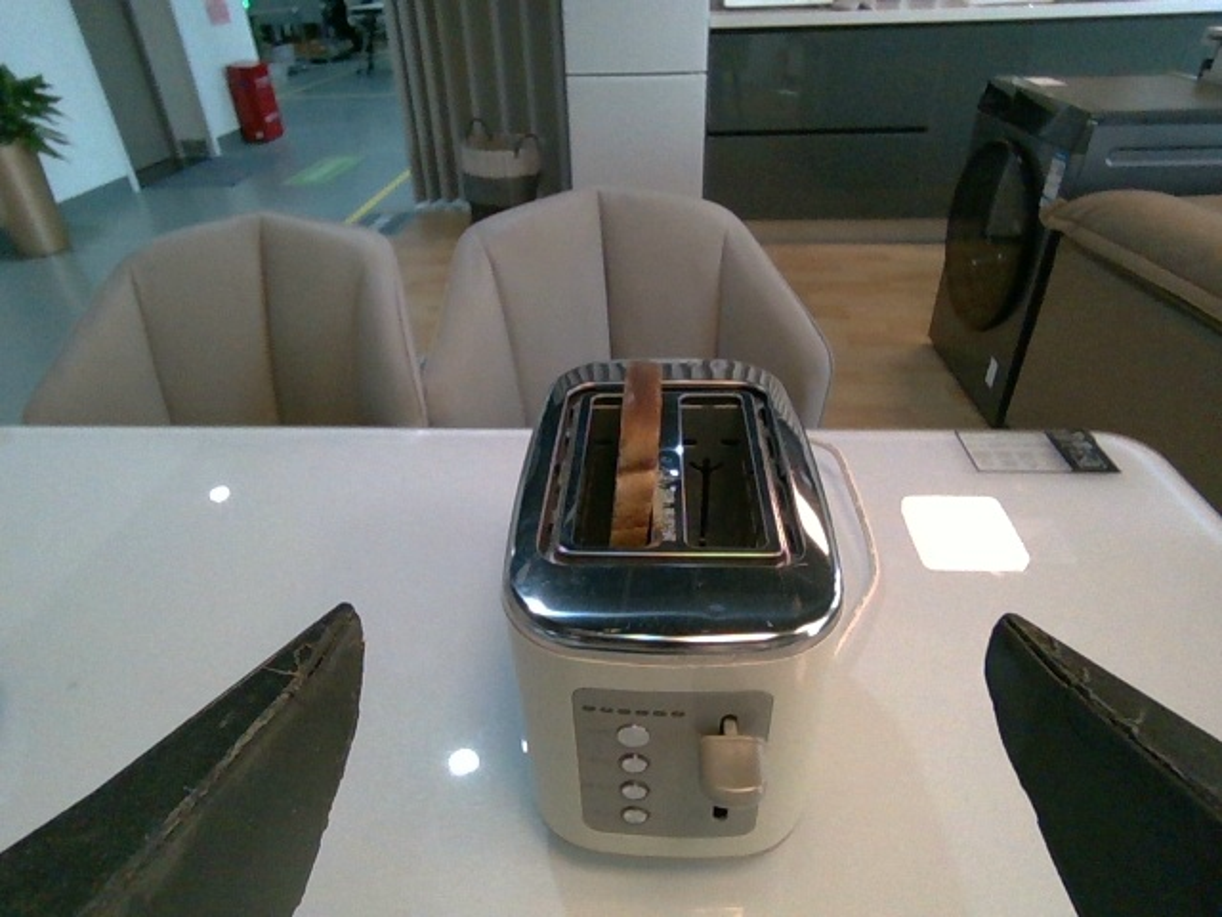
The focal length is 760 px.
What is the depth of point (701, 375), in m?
0.475
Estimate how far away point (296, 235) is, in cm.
90.5
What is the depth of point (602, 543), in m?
0.384
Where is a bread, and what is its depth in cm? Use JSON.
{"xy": [640, 457], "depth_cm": 36.5}
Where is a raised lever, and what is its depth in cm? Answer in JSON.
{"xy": [730, 759], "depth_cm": 32.8}
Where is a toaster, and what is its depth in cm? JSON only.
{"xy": [669, 652], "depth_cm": 30.4}
